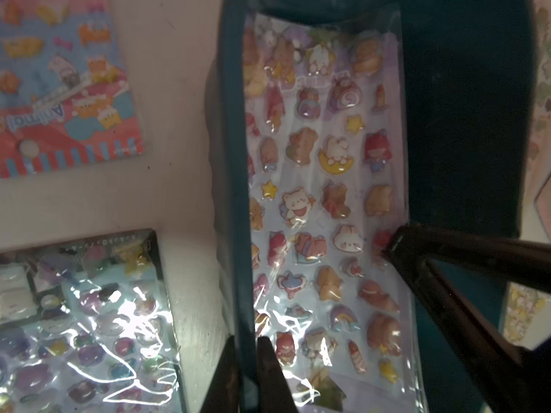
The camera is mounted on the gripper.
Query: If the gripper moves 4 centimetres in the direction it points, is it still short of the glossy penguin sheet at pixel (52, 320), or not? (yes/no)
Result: no
